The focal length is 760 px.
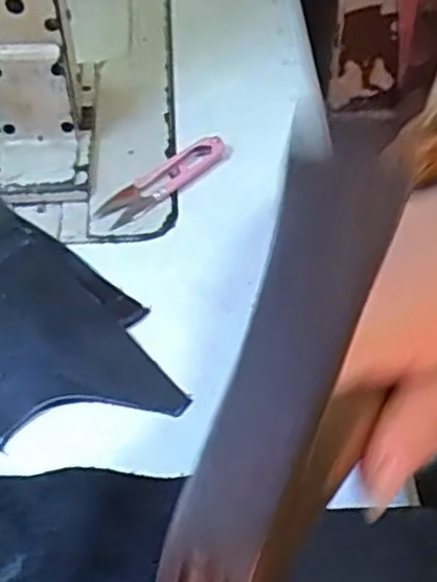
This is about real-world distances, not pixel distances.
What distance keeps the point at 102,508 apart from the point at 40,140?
290mm

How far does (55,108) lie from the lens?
1.615ft

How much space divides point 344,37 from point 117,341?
134.2cm

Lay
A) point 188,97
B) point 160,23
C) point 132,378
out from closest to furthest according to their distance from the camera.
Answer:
point 132,378, point 188,97, point 160,23

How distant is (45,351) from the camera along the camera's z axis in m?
0.386

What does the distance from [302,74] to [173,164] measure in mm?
156

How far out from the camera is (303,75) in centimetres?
59.4

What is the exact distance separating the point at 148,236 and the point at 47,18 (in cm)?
13.8

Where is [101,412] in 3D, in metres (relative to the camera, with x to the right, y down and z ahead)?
(-0.058, 0.060, 0.372)

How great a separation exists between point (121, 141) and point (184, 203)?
75 mm

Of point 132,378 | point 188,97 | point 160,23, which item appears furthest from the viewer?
point 160,23

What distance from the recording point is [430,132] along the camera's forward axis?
0.260m

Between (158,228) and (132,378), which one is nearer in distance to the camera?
(132,378)

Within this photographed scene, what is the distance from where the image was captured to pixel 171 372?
387 millimetres

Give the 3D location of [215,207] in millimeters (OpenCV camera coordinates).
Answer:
(-1, -51, 480)

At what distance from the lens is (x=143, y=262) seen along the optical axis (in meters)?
0.444

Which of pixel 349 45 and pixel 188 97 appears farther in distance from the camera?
pixel 349 45

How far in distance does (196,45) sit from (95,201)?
0.202 metres

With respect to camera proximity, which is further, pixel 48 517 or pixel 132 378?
pixel 132 378

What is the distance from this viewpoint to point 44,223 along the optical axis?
47.6cm

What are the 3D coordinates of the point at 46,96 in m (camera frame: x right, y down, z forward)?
(-0.106, -0.119, 0.488)

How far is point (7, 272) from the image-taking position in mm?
430

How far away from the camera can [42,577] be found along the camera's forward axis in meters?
0.271
